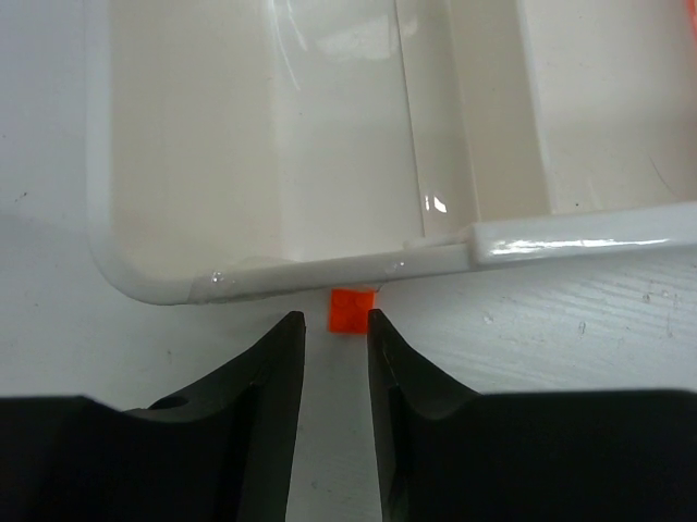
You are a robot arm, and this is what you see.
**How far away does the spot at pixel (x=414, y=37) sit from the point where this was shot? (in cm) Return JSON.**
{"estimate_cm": 16.7}

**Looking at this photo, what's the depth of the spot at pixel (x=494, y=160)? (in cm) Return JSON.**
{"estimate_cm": 15.9}

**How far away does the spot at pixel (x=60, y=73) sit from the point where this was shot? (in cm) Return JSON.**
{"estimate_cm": 18.1}

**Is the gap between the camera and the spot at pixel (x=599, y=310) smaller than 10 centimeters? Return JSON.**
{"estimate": false}

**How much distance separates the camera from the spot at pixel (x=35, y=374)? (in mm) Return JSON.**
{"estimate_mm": 169}

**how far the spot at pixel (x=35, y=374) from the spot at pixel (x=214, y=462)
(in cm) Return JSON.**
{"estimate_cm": 16.0}

